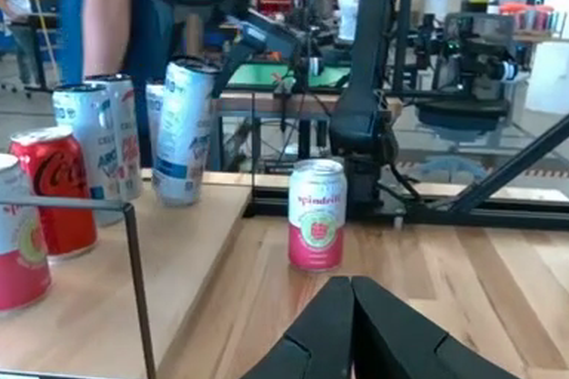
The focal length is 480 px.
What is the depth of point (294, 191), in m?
0.538
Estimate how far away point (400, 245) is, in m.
0.642
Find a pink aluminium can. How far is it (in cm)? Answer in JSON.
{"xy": [316, 184], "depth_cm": 52.1}
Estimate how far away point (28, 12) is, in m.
4.172
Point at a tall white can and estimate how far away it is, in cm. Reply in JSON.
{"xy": [119, 85], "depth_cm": 55.3}
